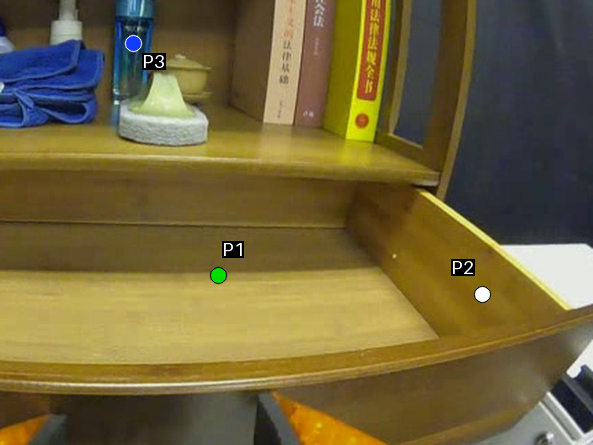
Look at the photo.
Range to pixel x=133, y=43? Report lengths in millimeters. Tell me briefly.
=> Approximately 537 millimeters.
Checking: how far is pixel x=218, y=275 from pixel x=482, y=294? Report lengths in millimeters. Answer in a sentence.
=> They're about 238 millimeters apart.
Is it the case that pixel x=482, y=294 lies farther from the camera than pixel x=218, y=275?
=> No.
